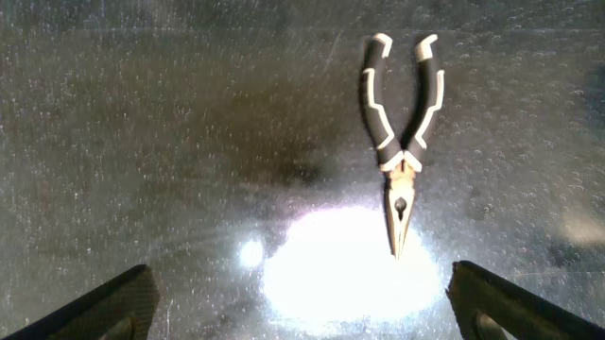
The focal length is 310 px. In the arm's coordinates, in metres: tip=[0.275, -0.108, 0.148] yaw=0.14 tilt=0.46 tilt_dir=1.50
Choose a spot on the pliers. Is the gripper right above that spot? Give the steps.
Pliers: pixel (385, 130)
Where the gripper would land: (289, 214)
Gap right in the image ≈ 0.072 m
Gap up in the image ≈ 0.065 m
Image right, in the arm's axes = (cos(yaw), sin(yaw)) = (cos(0.14), sin(0.14)) = (0.990, 0.140)
Image up, in the arm's axes = (-sin(yaw), cos(yaw)) = (-0.140, 0.990)
Move = gap right · image right + gap up · image up = 0.072 · (0.990, 0.140) + 0.065 · (-0.140, 0.990) = (0.062, 0.074) m
New position = tip + move = (0.275, -0.108) + (0.062, 0.074) = (0.337, -0.034) m
Distance to move = √(0.062² + 0.074²) = 0.097 m
Lined up (within 0.02 m)? 0.097 ≥ 0.02, so no
